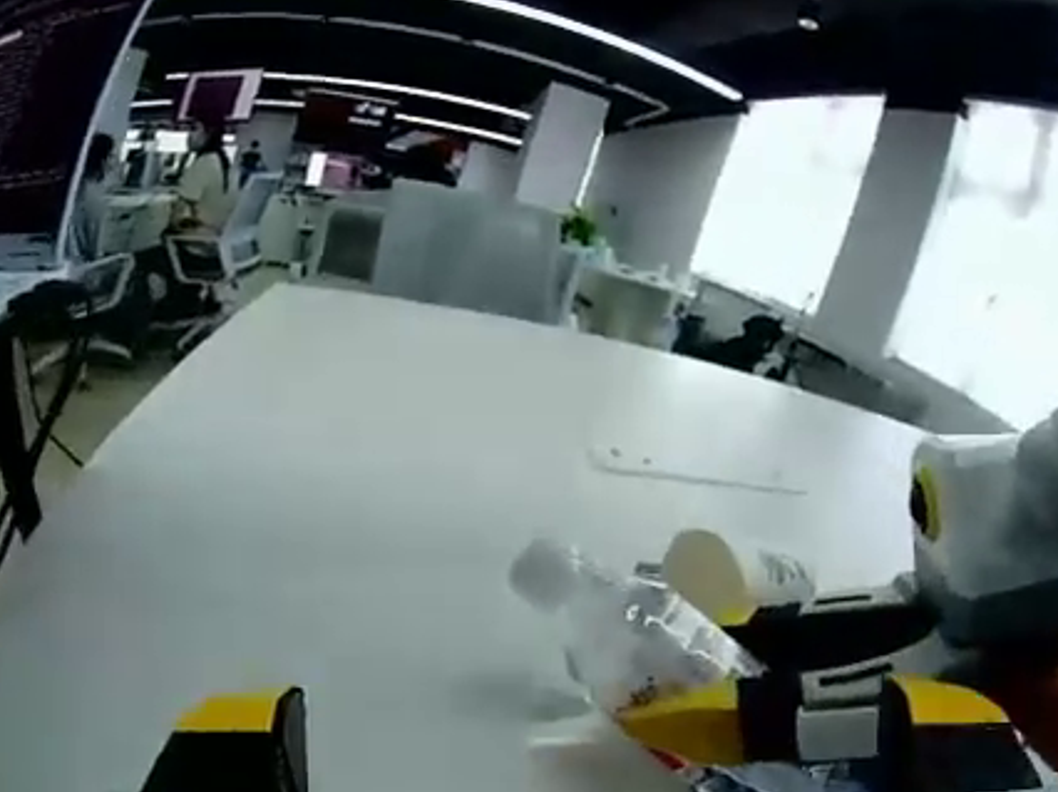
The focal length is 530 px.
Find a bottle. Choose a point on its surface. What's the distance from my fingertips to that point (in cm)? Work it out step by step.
Where the fingertips would meet: pixel (565, 674), depth ≈ 12.4 cm
Bottle: pixel (637, 646), depth ≈ 19.4 cm
Forward = object depth − fingertip depth = 19.4 − 12.4 = 7.0 cm
Right of the fingertips ≈ 2.6 cm
Down from the fingertips ≈ 1.7 cm
Straight-line distance = √(forward² + right² + down²) = √(7.0² + 2.6² + 1.7²) = 7.7 cm
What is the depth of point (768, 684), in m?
0.16
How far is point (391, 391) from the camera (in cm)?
52.1
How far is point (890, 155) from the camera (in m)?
2.42
